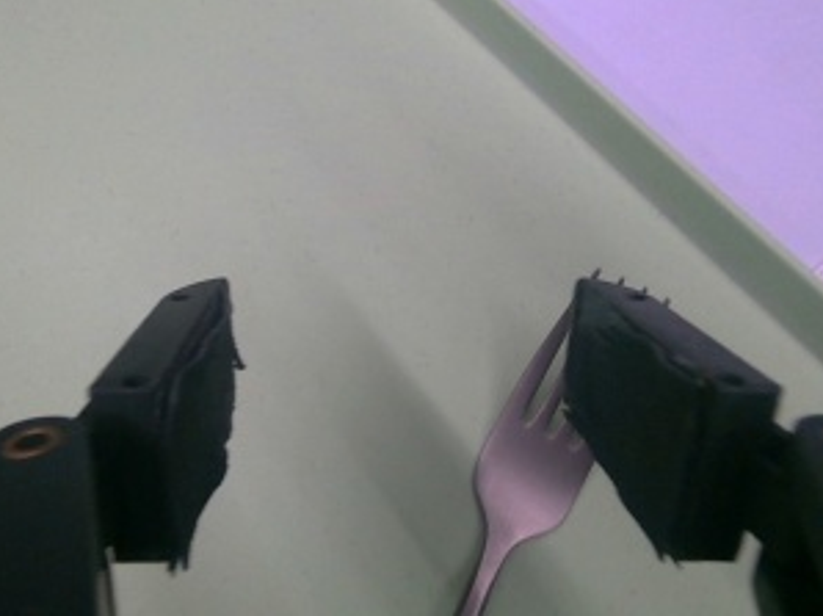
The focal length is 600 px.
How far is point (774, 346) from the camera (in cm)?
14.8
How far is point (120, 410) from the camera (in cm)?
6.7
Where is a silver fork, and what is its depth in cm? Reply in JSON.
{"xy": [537, 459], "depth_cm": 14.5}
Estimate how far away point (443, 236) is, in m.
0.17
